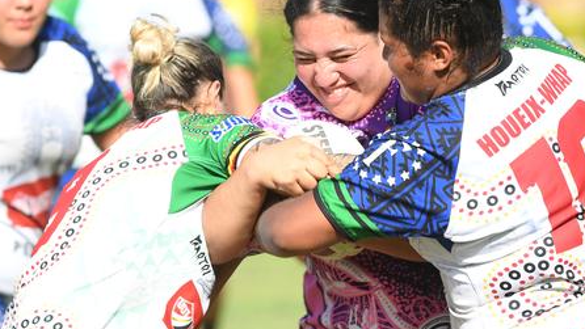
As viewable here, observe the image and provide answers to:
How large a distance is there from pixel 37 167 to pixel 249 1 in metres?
24.3

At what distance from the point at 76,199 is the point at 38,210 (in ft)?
9.86

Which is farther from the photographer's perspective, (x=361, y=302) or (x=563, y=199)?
(x=361, y=302)

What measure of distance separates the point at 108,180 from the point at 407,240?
74 cm

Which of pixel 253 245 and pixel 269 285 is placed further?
pixel 269 285

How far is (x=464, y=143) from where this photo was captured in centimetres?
679

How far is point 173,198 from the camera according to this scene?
286 inches

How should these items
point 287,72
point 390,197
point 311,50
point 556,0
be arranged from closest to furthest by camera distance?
point 390,197 < point 311,50 < point 287,72 < point 556,0

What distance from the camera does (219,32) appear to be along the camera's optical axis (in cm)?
1548

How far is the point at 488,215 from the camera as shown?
6789 millimetres

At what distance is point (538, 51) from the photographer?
24.3ft

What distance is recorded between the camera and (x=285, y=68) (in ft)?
135

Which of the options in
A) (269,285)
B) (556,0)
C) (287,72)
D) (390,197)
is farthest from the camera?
(556,0)

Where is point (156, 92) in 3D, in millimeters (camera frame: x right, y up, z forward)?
(-343, 182, 7683)

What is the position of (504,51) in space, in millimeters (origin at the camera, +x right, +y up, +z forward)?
(507, 270, 7276)

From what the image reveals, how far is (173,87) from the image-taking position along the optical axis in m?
7.67

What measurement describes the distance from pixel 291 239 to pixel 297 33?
128cm

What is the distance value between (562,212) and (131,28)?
148 cm

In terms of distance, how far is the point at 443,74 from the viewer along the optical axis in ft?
23.2

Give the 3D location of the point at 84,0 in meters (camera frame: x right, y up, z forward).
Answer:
(-0.97, 0.77, 14.26)

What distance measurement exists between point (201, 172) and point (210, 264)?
0.25 metres

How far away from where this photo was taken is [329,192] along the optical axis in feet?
22.6
